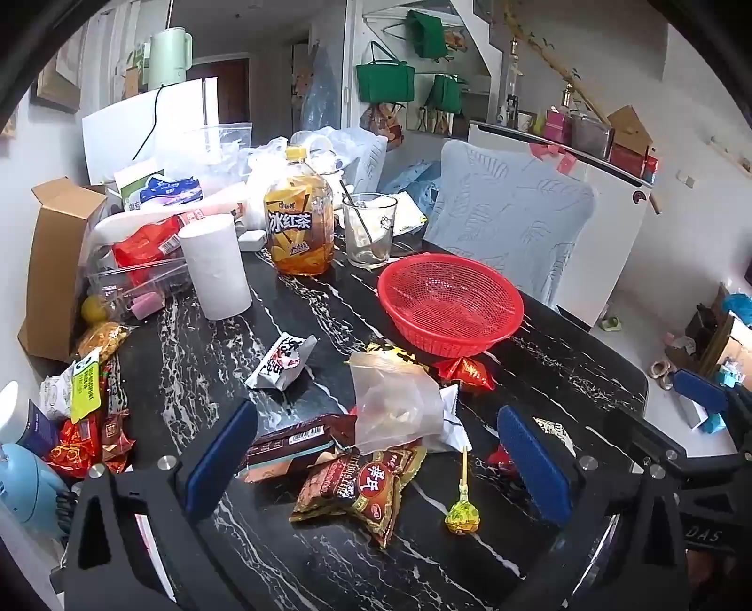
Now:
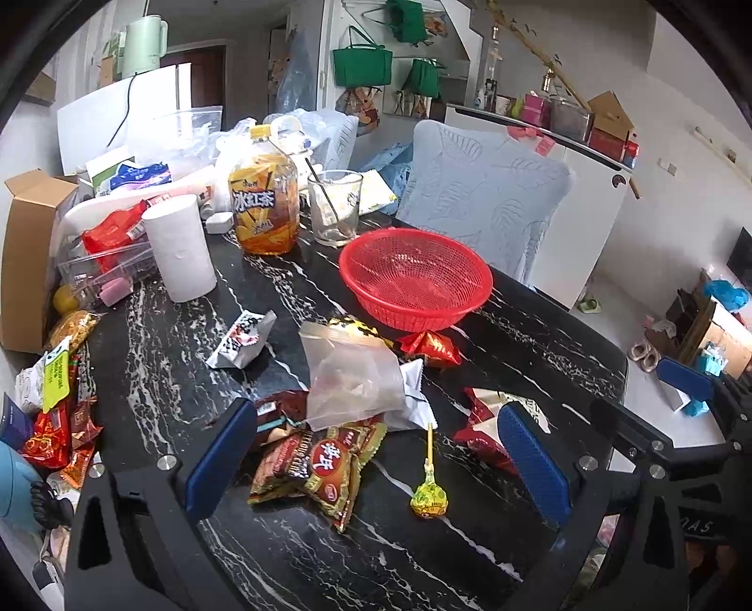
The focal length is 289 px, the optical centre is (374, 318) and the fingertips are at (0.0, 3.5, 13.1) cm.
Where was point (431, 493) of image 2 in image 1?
[465, 511]
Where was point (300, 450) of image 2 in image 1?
[348, 472]
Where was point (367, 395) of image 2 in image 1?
[413, 421]
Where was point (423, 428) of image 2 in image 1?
[459, 451]
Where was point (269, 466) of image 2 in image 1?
[315, 487]
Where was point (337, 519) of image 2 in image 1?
[381, 536]
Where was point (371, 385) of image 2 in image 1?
[416, 412]
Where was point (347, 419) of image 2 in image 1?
[392, 444]
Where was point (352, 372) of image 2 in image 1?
[398, 399]
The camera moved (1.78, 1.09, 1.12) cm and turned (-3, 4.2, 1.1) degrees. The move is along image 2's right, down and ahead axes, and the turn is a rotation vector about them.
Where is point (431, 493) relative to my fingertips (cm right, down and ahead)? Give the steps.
Match in image 1: (465, 511)
Lens distortion: too large to triangulate
Estimated depth ≈ 17.4 cm
Right of the camera ≈ 4.0 cm
Down from the camera ≈ 12.3 cm
From the fingertips = (right, down, depth) − fingertips = (4.0, 12.3, 17.4) − (0.0, 3.5, 13.1) = (4.0, 8.8, 4.3) cm
Between the fingers? no
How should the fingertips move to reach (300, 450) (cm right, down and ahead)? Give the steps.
Match in image 1: (348, 472)
Lens distortion: too large to triangulate
Estimated depth ≈ 16.4 cm
Right of the camera ≈ -4.7 cm
Down from the camera ≈ 8.3 cm
From the fingertips = (right, down, depth) − fingertips = (-4.7, 8.3, 16.4) − (0.0, 3.5, 13.1) = (-4.7, 4.8, 3.3) cm
Between the fingers? no
